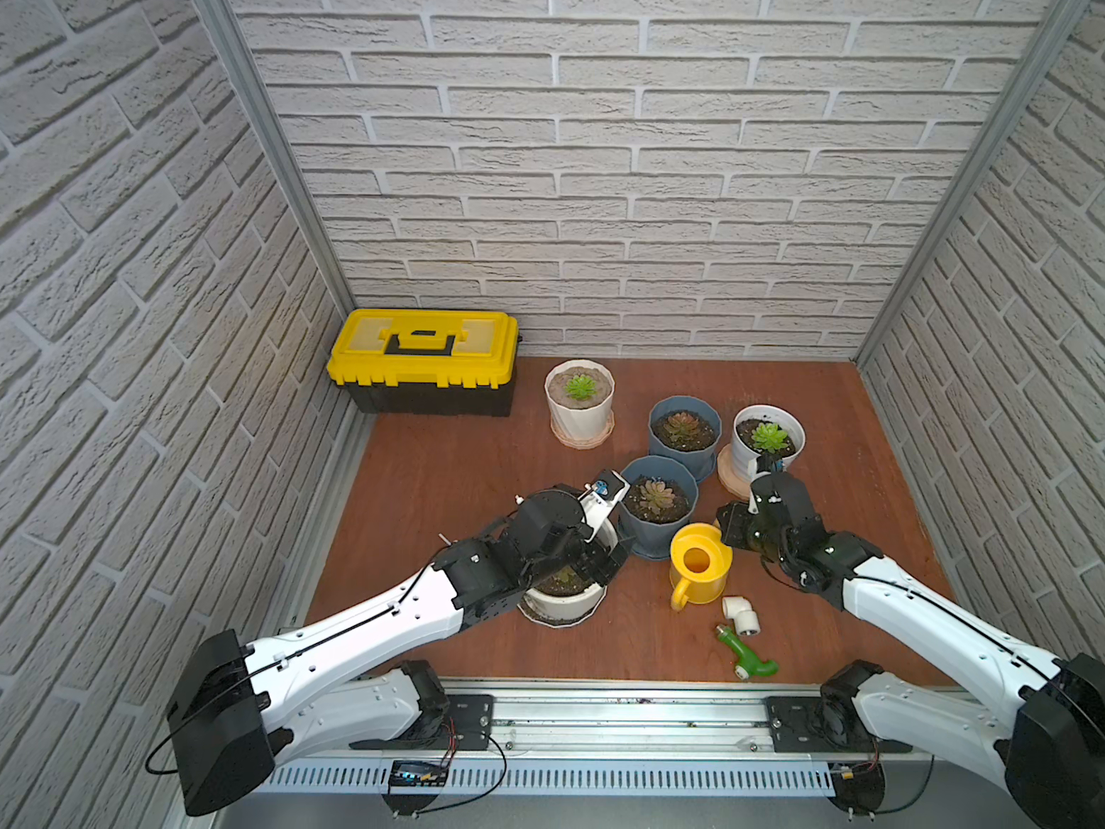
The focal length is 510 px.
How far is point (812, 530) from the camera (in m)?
0.649
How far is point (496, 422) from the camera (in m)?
1.111
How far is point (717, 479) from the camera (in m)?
1.020
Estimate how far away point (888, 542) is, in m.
0.942
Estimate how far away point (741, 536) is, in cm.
75.9
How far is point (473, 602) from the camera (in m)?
0.518
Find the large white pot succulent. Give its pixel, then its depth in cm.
(561, 599), 73.4 cm
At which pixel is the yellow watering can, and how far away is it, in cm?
(697, 570), 78.8 cm
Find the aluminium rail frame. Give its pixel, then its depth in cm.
(683, 741), 75.7 cm
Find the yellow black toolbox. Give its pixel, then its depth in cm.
(463, 363), 102.4 cm
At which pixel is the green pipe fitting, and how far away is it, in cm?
(749, 663), 80.1 cm
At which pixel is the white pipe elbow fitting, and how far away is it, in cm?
(746, 619), 82.6 cm
